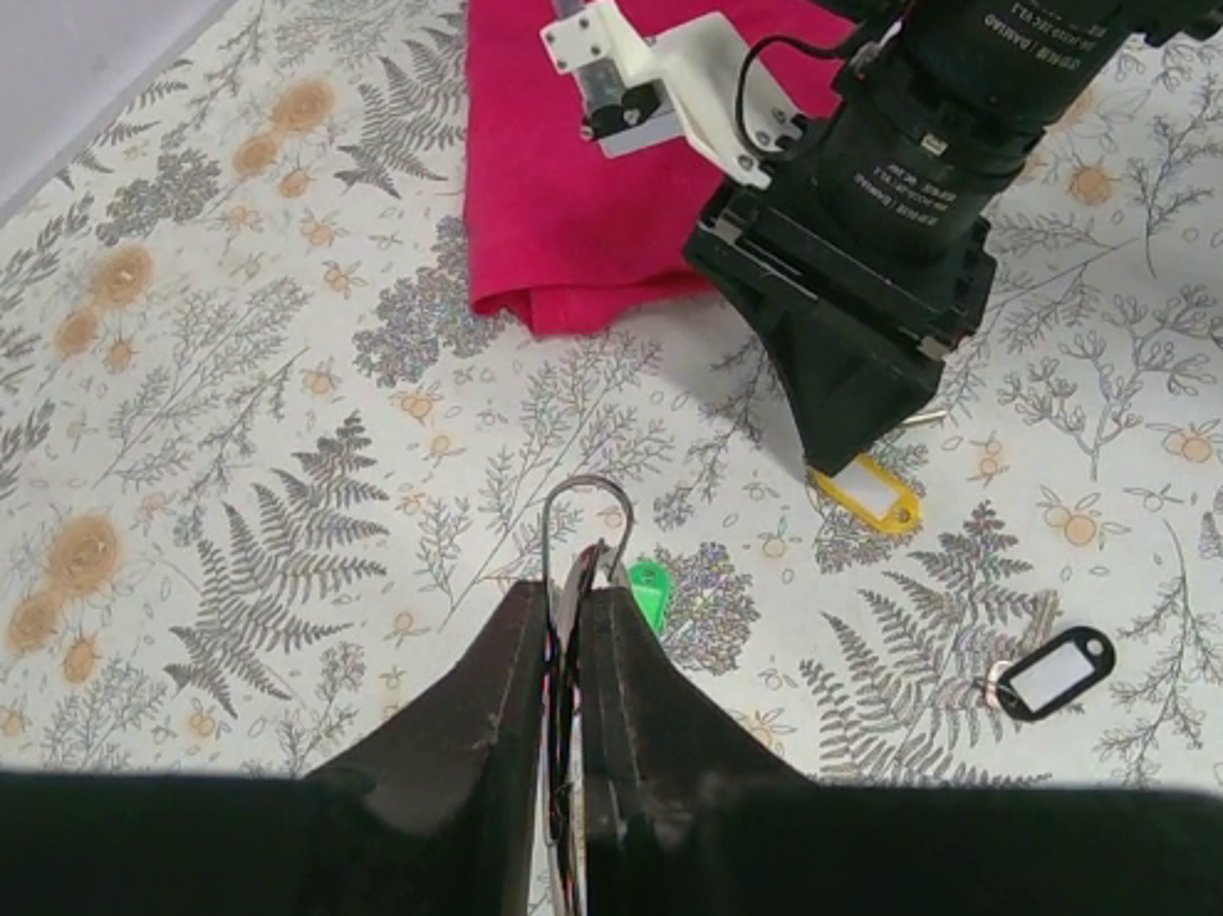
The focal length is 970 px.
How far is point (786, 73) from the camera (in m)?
0.47
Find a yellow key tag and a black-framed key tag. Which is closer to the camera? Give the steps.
Yellow key tag: pixel (865, 486), depth ≈ 41.0 cm
Black-framed key tag: pixel (1075, 659), depth ≈ 36.6 cm
Comparison: 36.6 < 41.0
Closer to the camera: black-framed key tag
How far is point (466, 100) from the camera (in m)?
0.54
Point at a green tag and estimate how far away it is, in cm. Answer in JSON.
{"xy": [652, 578], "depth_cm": 41.9}
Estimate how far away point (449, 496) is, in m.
0.46
